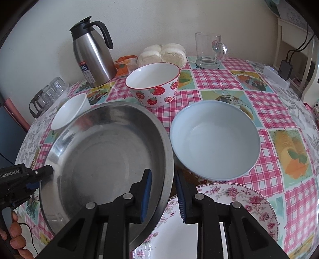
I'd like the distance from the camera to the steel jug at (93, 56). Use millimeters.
326 millimeters
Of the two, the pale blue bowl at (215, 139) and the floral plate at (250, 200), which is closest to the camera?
The floral plate
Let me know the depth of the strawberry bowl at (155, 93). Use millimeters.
213 millimeters
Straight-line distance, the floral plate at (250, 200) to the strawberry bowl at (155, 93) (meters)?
0.220 meters
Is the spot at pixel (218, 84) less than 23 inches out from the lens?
Yes
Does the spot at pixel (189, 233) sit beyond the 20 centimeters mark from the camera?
No
